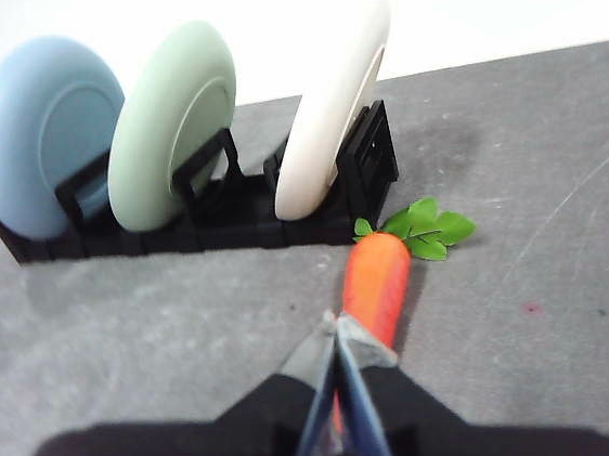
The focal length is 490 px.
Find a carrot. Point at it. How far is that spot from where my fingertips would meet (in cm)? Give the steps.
Where the fingertips would meet: pixel (336, 328), depth ≈ 13.4 cm
Carrot: pixel (377, 283), depth ≈ 30.0 cm
Ahead = object depth - fingertip depth = 30.0 - 13.4 = 16.6 cm
Right of the fingertips ≈ 2.5 cm
Down from the fingertips ≈ 0.4 cm
Distance = √(ahead² + right² + down²) = √(16.6² + 2.5² + 0.4²) = 16.8 cm
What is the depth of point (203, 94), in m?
0.42
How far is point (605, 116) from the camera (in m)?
0.47
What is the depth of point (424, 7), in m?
0.68
